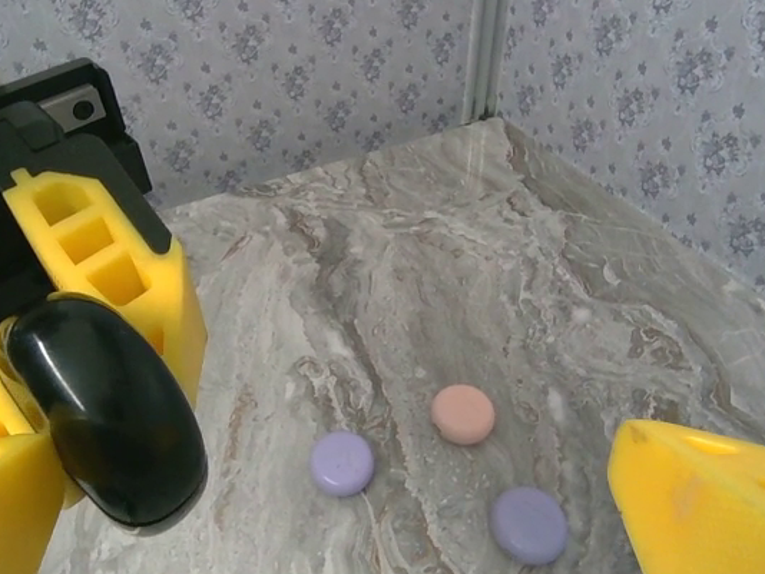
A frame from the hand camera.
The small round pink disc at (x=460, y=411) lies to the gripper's right.
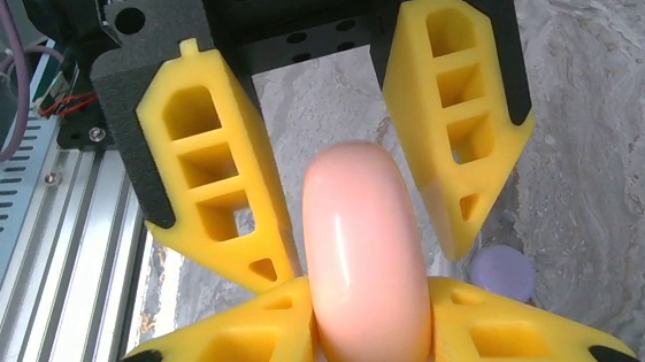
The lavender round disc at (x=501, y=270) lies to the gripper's right.
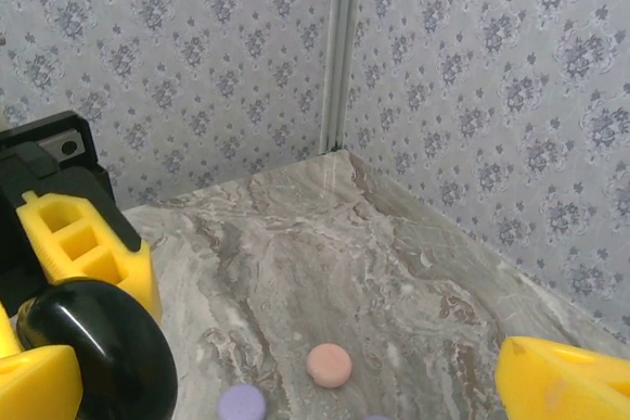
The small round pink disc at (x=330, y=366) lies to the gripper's right.
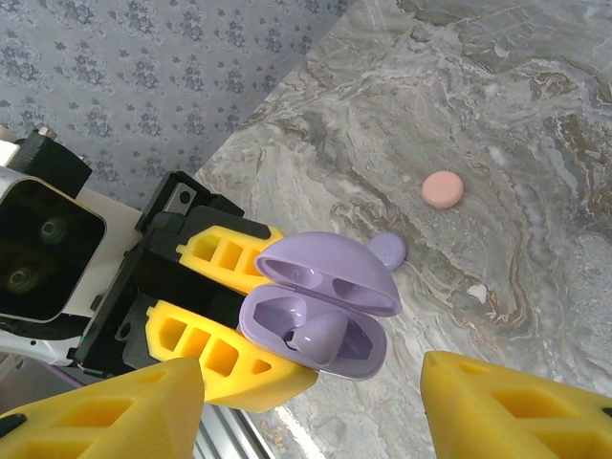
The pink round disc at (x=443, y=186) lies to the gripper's right.
